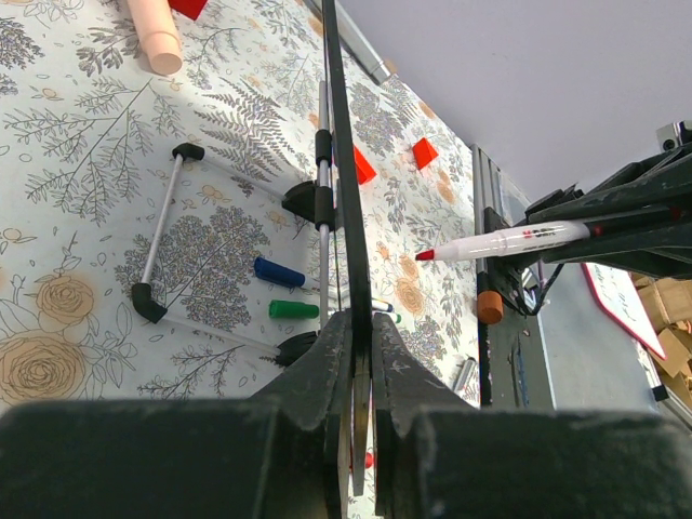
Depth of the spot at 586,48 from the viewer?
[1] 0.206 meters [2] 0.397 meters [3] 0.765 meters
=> 3
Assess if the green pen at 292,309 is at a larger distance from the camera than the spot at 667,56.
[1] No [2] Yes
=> 1
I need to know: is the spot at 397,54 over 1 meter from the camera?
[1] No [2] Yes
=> 1
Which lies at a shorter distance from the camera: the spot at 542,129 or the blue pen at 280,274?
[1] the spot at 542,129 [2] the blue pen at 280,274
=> 2
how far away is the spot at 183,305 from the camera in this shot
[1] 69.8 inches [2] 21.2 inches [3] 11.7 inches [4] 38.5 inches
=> 3
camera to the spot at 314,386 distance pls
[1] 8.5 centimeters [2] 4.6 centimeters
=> 1
